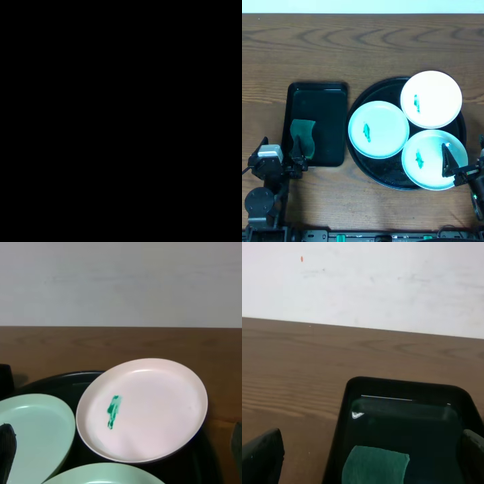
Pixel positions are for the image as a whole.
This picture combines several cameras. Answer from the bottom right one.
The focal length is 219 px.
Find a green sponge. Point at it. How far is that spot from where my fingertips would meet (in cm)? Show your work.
Where the fingertips would meet: at (368, 440), depth ≈ 9.5 cm
Green sponge: at (376, 464), depth ≈ 23.1 cm
Ahead = object depth − fingertip depth = 23.1 − 9.5 = 13.6 cm
Right of the fingertips ≈ 0.7 cm
Down from the fingertips ≈ 7.4 cm
Distance = √(ahead² + right² + down²) = √(13.6² + 0.7² + 7.4²) = 15.5 cm
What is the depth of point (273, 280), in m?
0.564
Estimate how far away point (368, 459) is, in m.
0.235
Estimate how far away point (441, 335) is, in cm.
61.5
